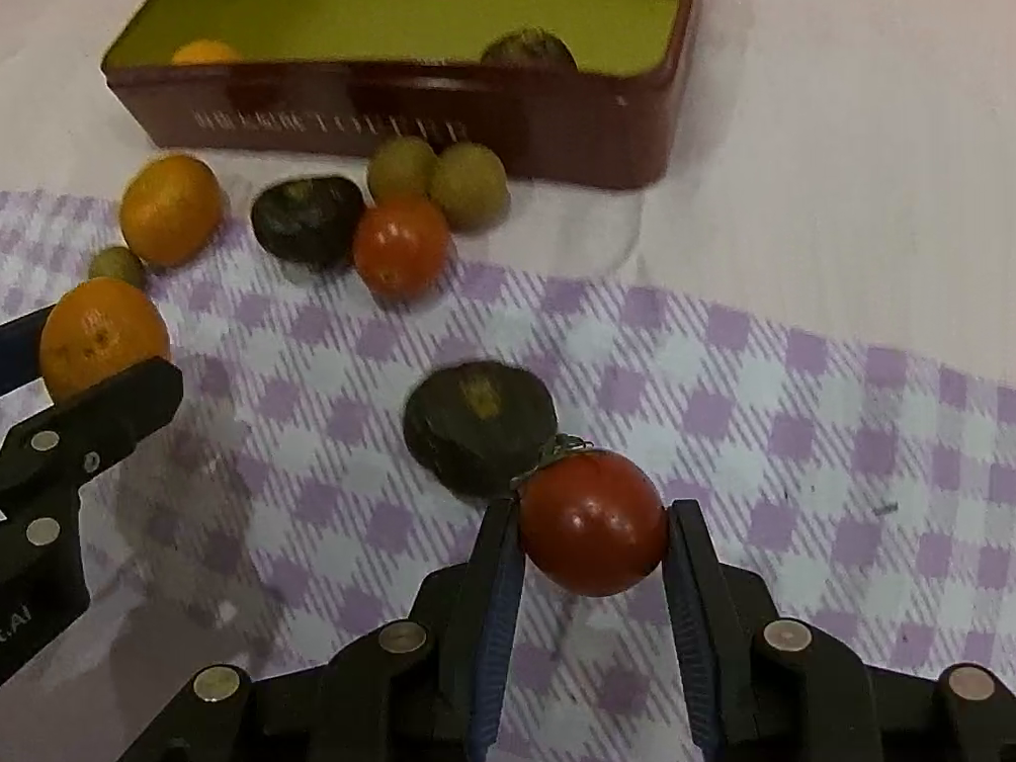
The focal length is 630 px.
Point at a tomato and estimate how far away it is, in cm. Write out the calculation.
Pixel: (593, 520)
Endpoints: (534, 469), (649, 574)
Span in pixels = sqrt((649 - 534)^2 + (574 - 469)^2) = 156 px
True span ≈ 2.8 cm
Depth = focal length * true span / span in pixels = 630 * 2.8 / 156 = 11.3 cm
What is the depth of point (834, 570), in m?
0.158
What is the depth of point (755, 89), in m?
0.214
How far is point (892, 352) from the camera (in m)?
0.178
